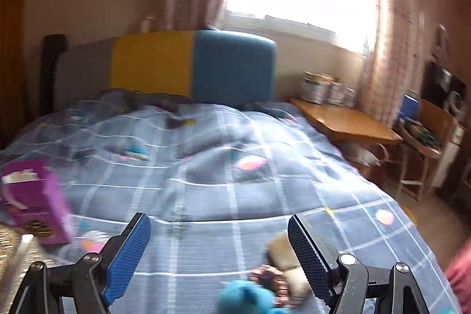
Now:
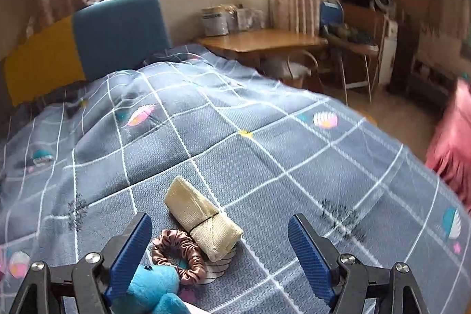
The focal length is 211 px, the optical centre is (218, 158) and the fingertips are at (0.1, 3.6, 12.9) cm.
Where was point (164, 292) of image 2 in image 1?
[272, 307]
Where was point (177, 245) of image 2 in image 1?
[271, 278]
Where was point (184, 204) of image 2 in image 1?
[283, 250]
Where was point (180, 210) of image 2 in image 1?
[279, 254]
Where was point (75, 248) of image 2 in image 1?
[172, 253]
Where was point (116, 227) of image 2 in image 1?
[219, 249]
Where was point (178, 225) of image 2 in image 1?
[272, 263]
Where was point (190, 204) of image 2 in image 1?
[288, 252]
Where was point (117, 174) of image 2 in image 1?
[224, 205]
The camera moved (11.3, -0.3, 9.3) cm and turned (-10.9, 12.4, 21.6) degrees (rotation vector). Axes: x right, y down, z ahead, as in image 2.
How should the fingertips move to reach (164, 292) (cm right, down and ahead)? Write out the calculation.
Same point in image 1: (272, 307)
Lens distortion: too large to triangulate
Depth ~ 14.3 cm
Right of the camera ~ -4.5 cm
Down from the camera ~ 11.1 cm
Offset = (right, down, depth) - fingertips = (-4.5, 11.1, 14.3) - (0.1, 3.6, 12.9) = (-4.6, 7.5, 1.4) cm
Would closing now pinch that exact spot? no
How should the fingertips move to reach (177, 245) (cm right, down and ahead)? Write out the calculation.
Same point in image 1: (271, 278)
Lens distortion: too large to triangulate
Depth ~ 21.7 cm
Right of the camera ~ -4.6 cm
Down from the camera ~ 9.7 cm
Offset = (right, down, depth) - fingertips = (-4.6, 9.7, 21.7) - (0.1, 3.6, 12.9) = (-4.7, 6.1, 8.8) cm
Would closing now pinch that exact spot? no
